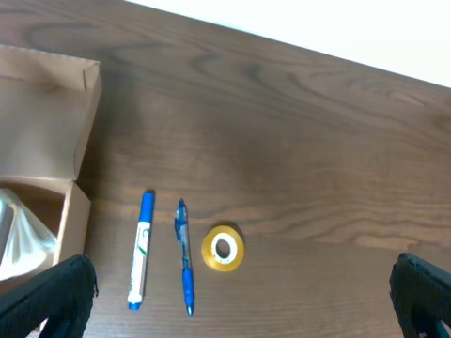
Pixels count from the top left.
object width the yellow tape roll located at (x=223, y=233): 54 millimetres
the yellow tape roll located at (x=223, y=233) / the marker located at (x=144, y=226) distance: 101 millimetres
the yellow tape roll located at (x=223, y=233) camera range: 403 millimetres
